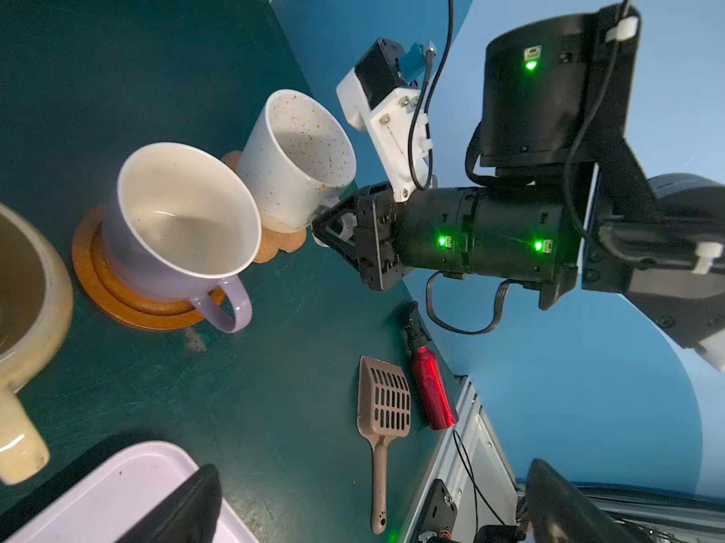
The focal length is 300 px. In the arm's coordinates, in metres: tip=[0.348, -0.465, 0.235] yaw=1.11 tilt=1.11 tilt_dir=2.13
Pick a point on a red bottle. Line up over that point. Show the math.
Red bottle: pixel (432, 390)
Going straight down, the gripper lands at: (163, 455)
Gap right in the image ~ 0.331 m
Gap up in the image ~ 0.069 m
Image right, in the arm's axes = (cos(yaw), sin(yaw)) = (cos(1.11), sin(1.11)) = (0.445, 0.896)
Image up, in the arm's axes = (-sin(yaw), cos(yaw)) = (-0.896, 0.445)
Move = gap right * image right + gap up * image up = 0.331 * (0.445, 0.896) + 0.069 * (-0.896, 0.445) = (0.085, 0.327) m
Goal = tip + move = (0.348, -0.465) + (0.085, 0.327) = (0.433, -0.138) m
Distance to move = sqrt(0.085**2 + 0.327**2) = 0.338 m
Lined up before moving (within 0.02 m)? 0.338 >= 0.02, so no
